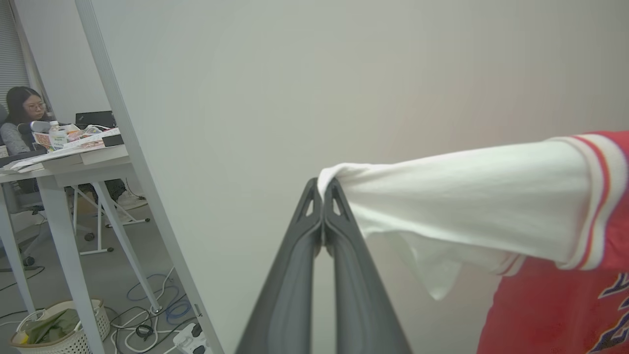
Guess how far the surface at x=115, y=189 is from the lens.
about 78.4 in
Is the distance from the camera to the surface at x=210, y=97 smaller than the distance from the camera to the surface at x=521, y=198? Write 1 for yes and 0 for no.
0
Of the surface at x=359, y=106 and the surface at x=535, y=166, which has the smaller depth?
the surface at x=535, y=166
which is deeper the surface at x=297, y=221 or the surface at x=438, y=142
the surface at x=438, y=142
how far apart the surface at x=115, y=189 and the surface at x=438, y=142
about 98.5 in
